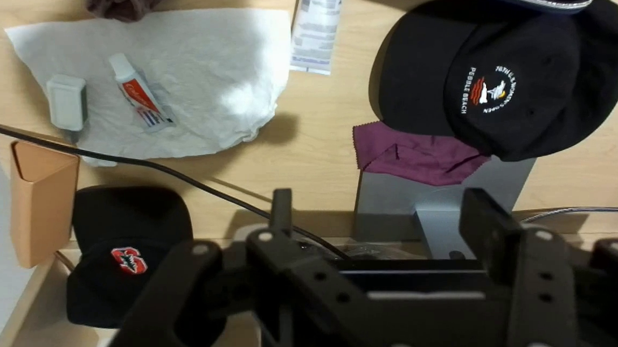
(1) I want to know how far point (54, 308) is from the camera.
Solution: approximately 22.3 inches
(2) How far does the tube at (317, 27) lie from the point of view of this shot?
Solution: approximately 15.4 inches
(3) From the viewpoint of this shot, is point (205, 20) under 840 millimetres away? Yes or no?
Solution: yes
